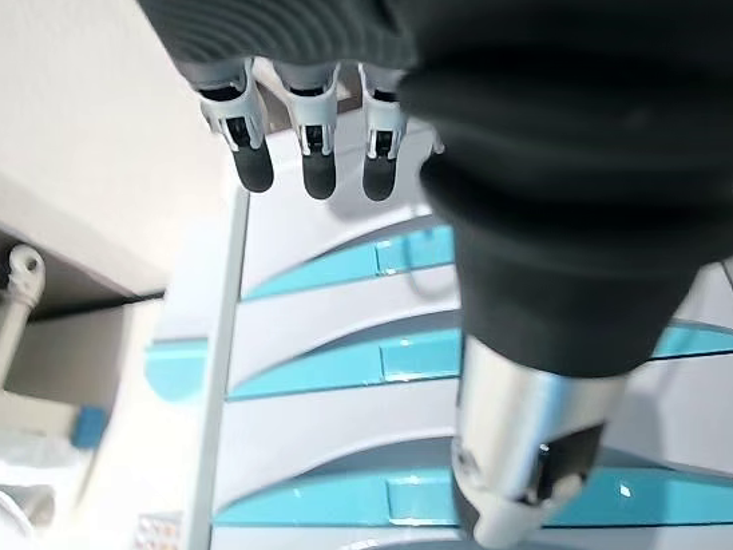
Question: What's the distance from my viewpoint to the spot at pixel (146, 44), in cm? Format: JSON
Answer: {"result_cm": 64.5}

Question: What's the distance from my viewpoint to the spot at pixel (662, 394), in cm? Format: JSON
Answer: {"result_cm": 27.2}

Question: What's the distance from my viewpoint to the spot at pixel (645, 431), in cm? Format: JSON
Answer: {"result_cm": 26.3}

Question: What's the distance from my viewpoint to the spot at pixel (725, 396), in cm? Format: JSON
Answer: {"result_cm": 26.1}

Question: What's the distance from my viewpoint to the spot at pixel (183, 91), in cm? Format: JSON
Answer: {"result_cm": 71.1}

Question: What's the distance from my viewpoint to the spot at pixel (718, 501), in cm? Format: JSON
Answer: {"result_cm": 23.4}

